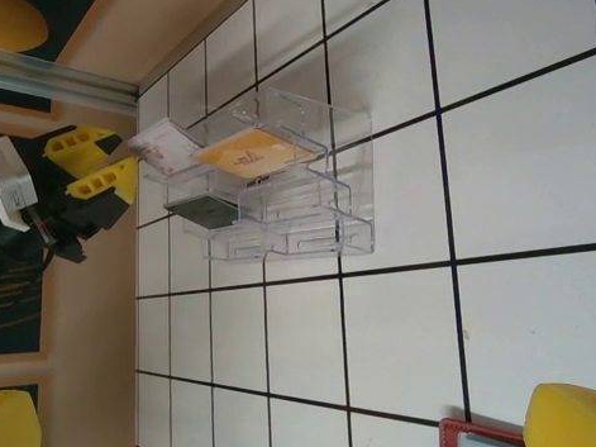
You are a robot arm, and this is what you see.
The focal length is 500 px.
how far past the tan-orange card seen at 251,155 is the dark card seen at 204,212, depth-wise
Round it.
My estimate is 7 centimeters.
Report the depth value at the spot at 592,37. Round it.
Roughly 27 centimeters from the viewpoint.
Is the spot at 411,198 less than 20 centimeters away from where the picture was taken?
nope
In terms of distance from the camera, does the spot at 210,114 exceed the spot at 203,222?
yep
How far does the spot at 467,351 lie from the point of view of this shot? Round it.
I'd say 31 centimeters.
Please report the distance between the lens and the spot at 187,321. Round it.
It's roughly 57 centimeters from the lens.
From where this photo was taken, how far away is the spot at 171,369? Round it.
Its depth is about 60 centimeters.
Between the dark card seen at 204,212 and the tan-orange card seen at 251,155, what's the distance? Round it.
~9 centimeters
